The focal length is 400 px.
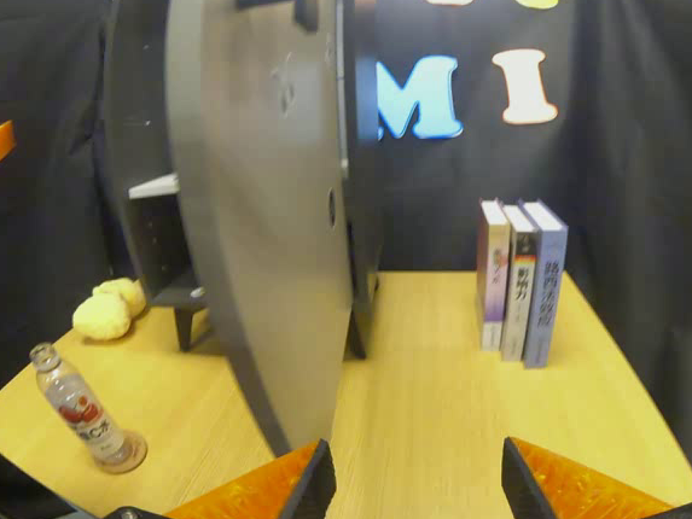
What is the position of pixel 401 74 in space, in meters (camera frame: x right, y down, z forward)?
(0.136, -0.605, 0.981)

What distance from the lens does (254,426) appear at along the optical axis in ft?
1.487

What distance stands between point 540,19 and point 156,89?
1071 mm

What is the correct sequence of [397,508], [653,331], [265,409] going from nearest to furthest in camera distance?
[265,409]
[397,508]
[653,331]

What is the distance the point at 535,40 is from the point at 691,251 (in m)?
0.815

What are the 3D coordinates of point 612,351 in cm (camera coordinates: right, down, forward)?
(42.4, 17.0, 49.5)

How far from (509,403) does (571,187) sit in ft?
2.681

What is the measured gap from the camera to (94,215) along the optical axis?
3.026 feet

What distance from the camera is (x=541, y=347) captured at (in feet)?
1.617

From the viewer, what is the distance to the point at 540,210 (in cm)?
51.5

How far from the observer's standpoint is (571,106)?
2.954 feet

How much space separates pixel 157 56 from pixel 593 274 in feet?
3.935

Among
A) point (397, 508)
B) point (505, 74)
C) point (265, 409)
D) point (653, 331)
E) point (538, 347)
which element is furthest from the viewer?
point (505, 74)

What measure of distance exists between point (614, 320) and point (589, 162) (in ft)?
1.706

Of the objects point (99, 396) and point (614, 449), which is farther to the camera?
point (99, 396)

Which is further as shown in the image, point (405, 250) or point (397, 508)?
point (405, 250)

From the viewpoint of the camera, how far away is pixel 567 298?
0.667 metres

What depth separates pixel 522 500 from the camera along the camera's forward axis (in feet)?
0.308

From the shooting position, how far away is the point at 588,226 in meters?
0.928

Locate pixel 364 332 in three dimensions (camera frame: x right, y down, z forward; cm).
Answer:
(2.7, 13.3, 60.8)

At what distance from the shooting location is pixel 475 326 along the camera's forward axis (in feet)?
2.052

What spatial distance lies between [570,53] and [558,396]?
42.77 inches

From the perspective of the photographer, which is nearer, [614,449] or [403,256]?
[614,449]
